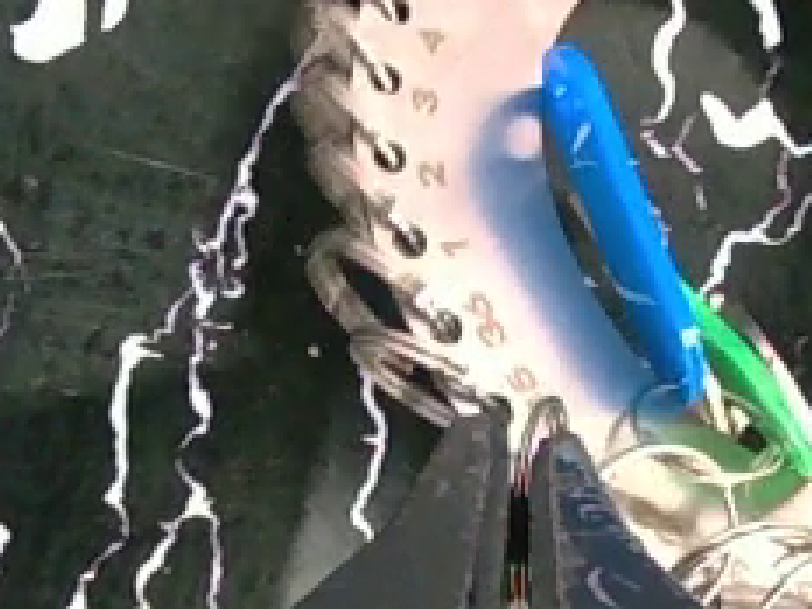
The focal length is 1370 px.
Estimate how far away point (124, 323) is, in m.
0.18
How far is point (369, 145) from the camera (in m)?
0.17
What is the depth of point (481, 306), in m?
0.17
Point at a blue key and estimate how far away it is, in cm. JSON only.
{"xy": [579, 106], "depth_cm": 18.0}
